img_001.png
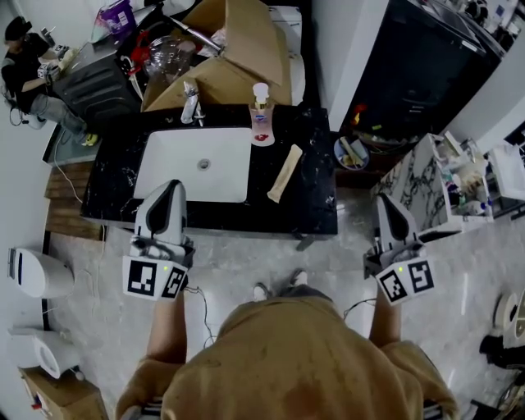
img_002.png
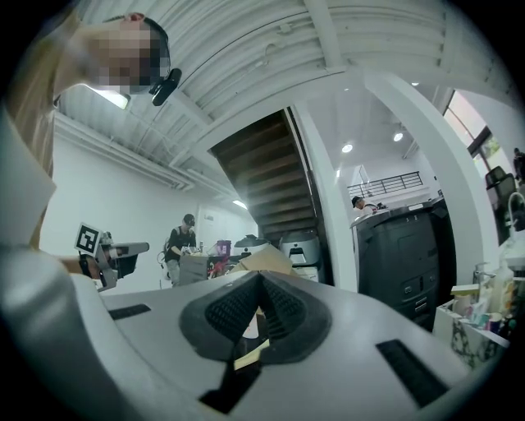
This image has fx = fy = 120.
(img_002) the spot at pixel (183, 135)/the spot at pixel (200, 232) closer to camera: spot at pixel (183, 135)
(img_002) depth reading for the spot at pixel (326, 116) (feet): 9.2
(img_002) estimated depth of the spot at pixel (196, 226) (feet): 9.5
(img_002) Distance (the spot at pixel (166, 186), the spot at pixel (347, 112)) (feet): 17.0
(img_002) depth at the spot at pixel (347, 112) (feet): 8.4
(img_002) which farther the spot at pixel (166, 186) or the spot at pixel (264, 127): spot at pixel (166, 186)
